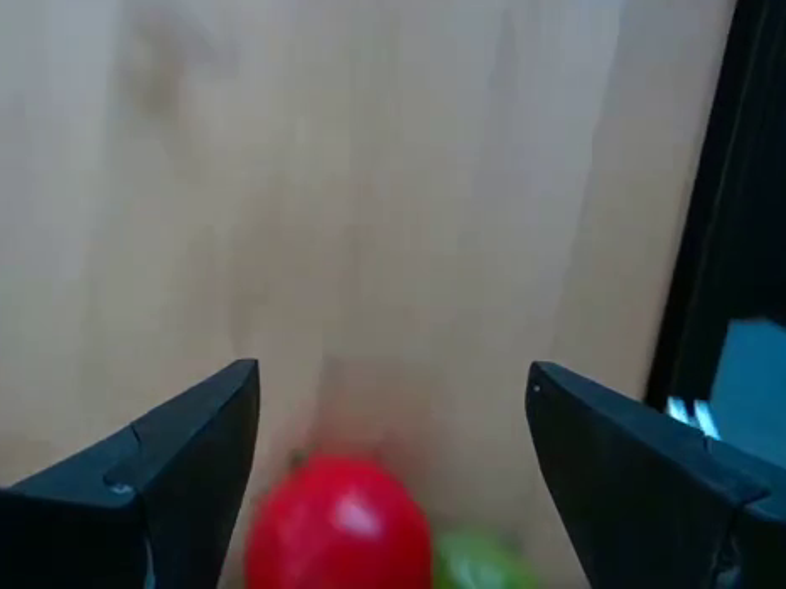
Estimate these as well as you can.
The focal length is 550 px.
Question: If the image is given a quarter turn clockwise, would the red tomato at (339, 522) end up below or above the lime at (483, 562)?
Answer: above

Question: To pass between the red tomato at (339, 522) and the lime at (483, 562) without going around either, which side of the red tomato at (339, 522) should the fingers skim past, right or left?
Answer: right

